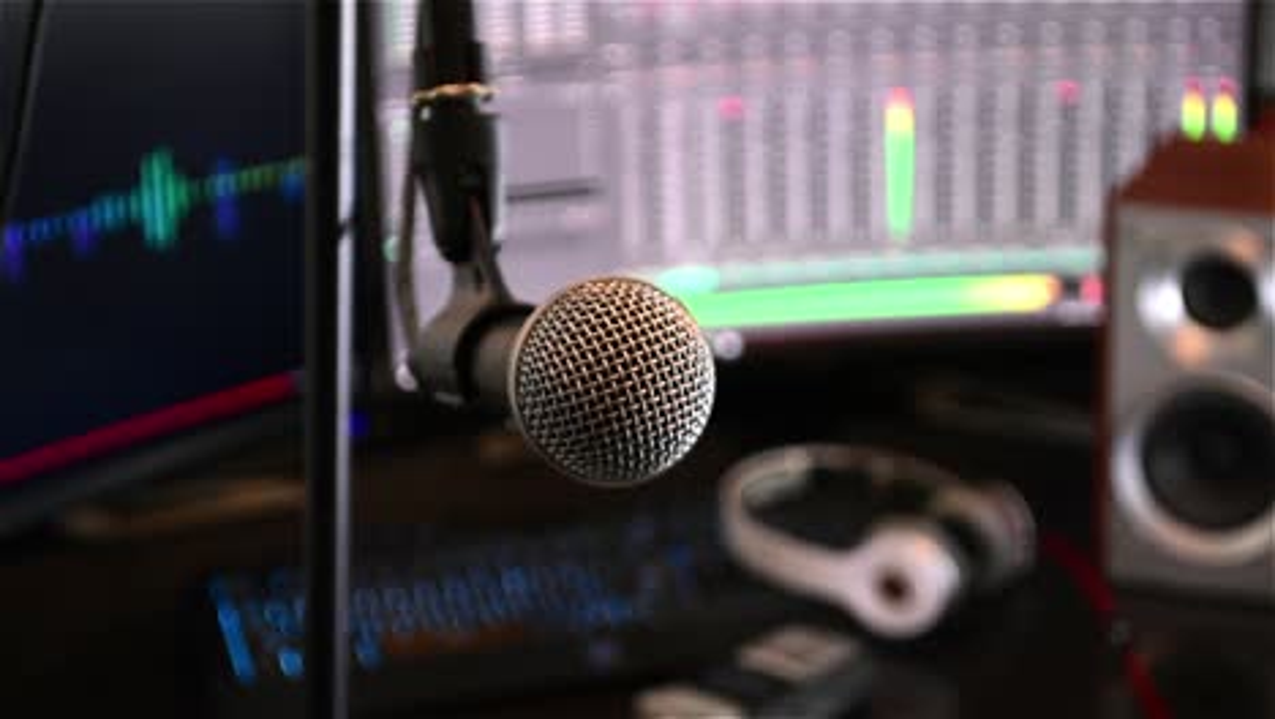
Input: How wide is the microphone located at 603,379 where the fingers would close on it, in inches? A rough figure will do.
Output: Roughly 2 in.
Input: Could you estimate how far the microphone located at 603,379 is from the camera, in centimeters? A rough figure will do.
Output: It's about 70 cm away.
